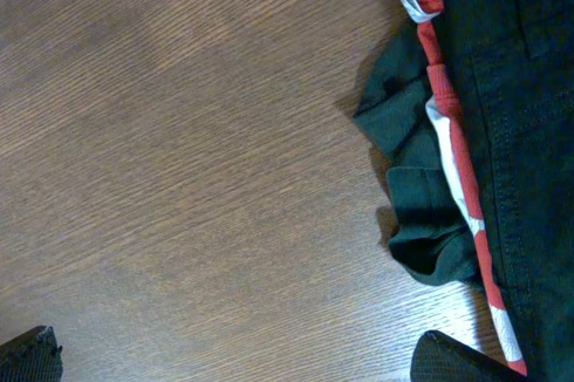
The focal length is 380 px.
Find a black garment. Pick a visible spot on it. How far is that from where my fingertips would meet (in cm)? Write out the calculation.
Where the fingertips would meet: at (234, 349), depth ≈ 9.5 cm
Black garment: at (432, 247), depth ≈ 23.8 cm
Ahead = object depth - fingertip depth = 23.8 - 9.5 = 14.3 cm
Right of the fingertips ≈ 12.4 cm
Down from the fingertips ≈ -1.1 cm
Distance = √(ahead² + right² + down²) = √(14.3² + 12.4² + (-1.1)²) = 19.0 cm
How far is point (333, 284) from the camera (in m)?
0.263
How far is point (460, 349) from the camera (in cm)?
8.0
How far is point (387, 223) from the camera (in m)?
0.253
